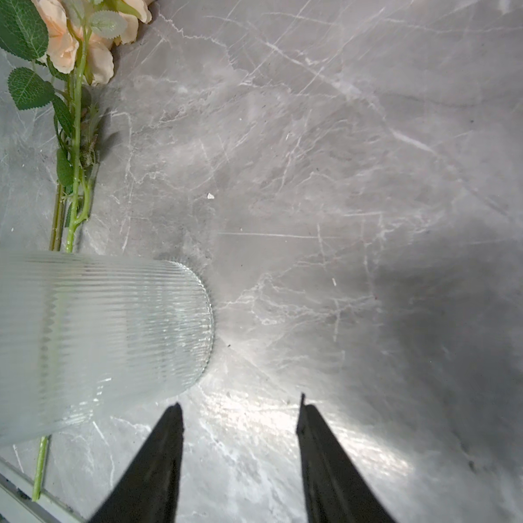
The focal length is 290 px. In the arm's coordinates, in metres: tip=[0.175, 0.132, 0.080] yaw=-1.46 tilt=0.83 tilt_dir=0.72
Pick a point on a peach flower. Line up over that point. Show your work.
Peach flower: at (80, 40)
Going straight down, the gripper lands at: (308, 375)
Offset right in the image ≈ -0.168 m
Offset up in the image ≈ 0.242 m
Image right, in the arm's axes = (cos(yaw), sin(yaw)) = (cos(-1.46), sin(-1.46)) = (0.111, -0.994)
Image up, in the arm's axes = (-sin(yaw), cos(yaw)) = (0.994, 0.111)
Move = offset right × image right + offset up × image up = -0.168 × (0.111, -0.994) + 0.242 × (0.994, 0.111) = (0.222, 0.194) m
New position = tip + move = (0.175, 0.132) + (0.222, 0.194) = (0.397, 0.326) m
Length of the move = √(0.222² + 0.194²) = 0.295 m
Already lined up (within 0.02 m)? 0.295 ≥ 0.02, so no
